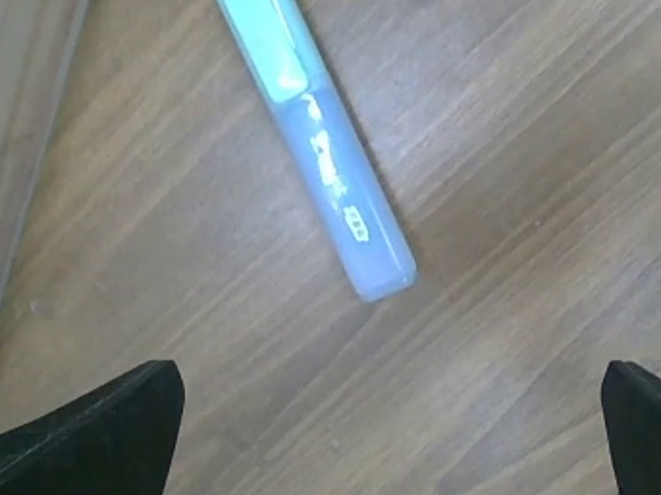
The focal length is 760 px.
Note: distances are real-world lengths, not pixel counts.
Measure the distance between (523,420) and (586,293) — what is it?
0.053 meters

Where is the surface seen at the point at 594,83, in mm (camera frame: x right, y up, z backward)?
(87, 54, -244)

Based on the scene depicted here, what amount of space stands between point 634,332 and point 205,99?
0.568ft

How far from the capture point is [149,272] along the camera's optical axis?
29.4 centimetres

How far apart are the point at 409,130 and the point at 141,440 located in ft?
0.525

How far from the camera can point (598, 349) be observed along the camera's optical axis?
0.849 ft

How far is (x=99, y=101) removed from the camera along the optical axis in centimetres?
28.6

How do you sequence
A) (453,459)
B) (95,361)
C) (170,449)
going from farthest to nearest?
(95,361) → (453,459) → (170,449)

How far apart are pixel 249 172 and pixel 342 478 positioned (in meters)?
0.122

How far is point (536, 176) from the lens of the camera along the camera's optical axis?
0.832ft

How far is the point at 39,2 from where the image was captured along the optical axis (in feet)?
0.838

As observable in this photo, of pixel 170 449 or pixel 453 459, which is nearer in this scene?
pixel 170 449

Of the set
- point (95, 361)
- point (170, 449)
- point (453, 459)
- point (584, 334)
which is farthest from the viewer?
point (95, 361)

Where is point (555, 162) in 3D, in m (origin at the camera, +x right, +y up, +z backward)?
(0.077, 0.029, -0.251)

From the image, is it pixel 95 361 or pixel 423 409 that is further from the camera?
pixel 95 361

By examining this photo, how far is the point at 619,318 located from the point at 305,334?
0.375ft

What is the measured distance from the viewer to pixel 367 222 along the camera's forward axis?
10.08 inches

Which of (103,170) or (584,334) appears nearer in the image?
(584,334)

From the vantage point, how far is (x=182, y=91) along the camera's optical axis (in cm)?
27.8

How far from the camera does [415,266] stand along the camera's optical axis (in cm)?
26.1

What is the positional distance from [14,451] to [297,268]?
0.183 m

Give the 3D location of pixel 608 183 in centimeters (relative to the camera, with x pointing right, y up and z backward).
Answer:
(9.4, 2.2, -24.8)

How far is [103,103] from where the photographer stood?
28.6 cm
